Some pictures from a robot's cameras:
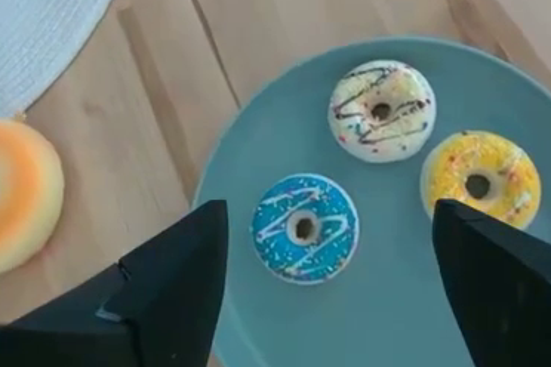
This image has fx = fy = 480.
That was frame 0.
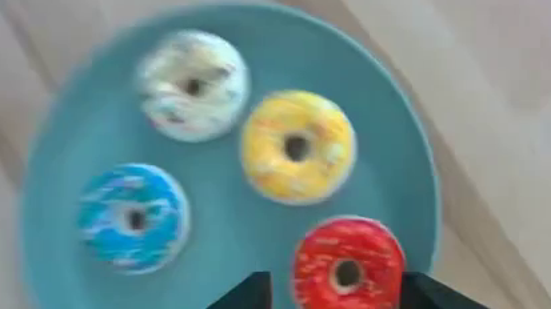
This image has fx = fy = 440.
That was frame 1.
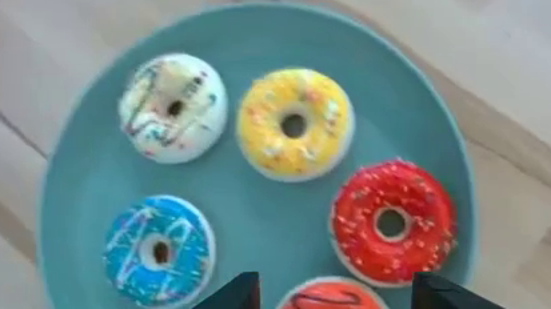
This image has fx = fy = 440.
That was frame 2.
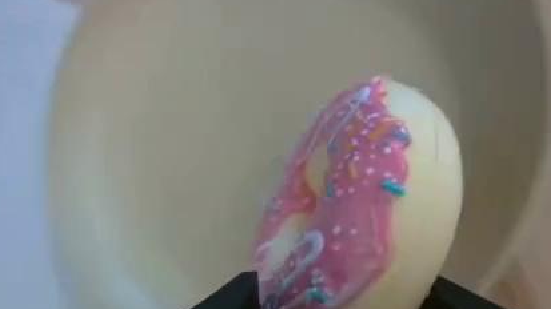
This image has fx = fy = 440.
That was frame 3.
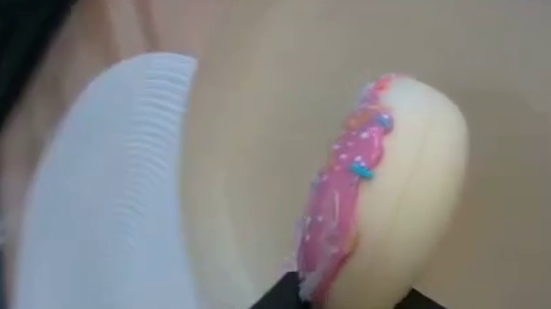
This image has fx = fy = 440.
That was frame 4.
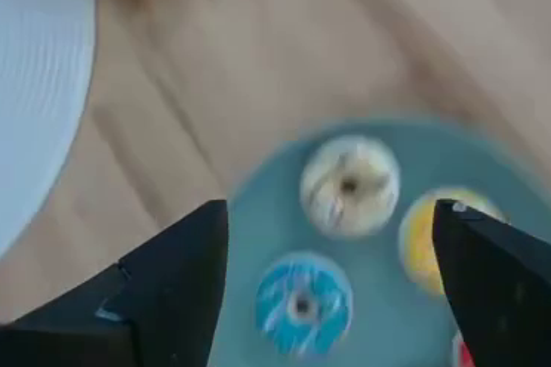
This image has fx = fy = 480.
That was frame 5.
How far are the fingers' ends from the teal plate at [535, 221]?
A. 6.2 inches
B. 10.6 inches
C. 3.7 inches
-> A
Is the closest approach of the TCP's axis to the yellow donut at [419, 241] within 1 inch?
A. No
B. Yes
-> A
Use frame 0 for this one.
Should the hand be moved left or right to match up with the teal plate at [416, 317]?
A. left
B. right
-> B
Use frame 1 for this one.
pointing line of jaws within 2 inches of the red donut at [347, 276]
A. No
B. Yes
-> B
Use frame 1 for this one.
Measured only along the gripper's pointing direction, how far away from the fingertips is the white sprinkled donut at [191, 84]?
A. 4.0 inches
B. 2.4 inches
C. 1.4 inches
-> A
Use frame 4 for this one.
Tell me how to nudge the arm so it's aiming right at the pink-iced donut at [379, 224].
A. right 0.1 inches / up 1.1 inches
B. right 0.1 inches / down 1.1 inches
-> A
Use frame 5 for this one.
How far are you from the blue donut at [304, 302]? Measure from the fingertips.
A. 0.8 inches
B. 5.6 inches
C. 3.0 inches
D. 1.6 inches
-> B
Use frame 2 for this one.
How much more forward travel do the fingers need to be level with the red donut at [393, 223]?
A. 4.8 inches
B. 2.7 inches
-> B
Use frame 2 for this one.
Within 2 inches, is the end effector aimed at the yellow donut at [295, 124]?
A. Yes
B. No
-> A
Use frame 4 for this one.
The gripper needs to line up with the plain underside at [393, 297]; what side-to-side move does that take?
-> right 0.3 inches
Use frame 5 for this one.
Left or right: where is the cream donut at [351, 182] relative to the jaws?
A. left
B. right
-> B
